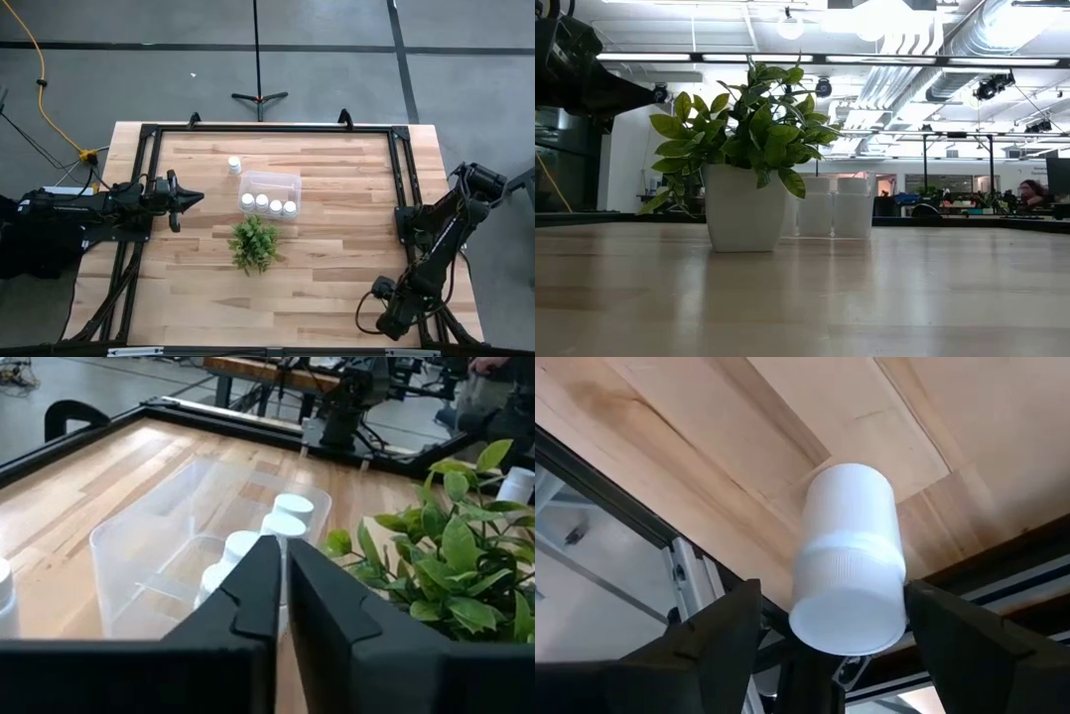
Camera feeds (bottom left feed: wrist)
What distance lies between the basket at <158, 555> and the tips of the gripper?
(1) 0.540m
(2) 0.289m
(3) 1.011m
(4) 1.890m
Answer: 2
